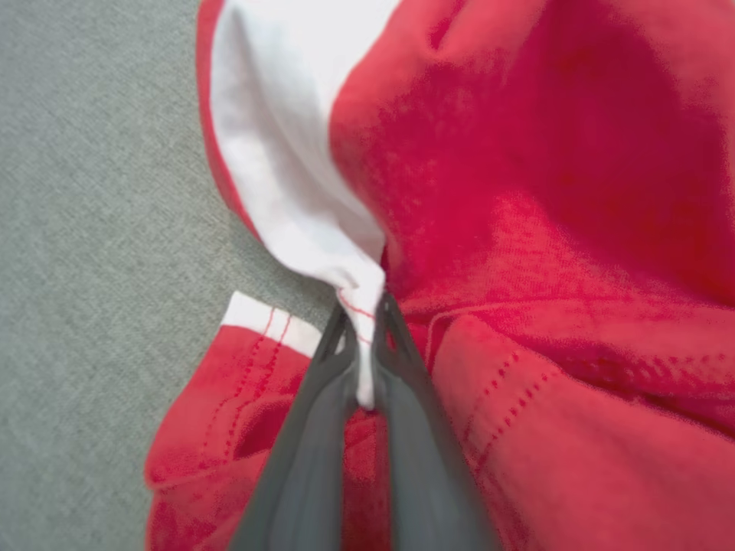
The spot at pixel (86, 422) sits 100 mm from the camera.
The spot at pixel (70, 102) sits 133 mm from the camera.
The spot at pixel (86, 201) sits 119 mm from the camera.
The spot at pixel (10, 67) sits 138 mm from the camera.
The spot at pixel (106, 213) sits 118 mm from the camera.
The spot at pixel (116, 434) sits 99 mm from the camera.
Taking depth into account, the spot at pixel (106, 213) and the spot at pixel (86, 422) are 64 mm apart.
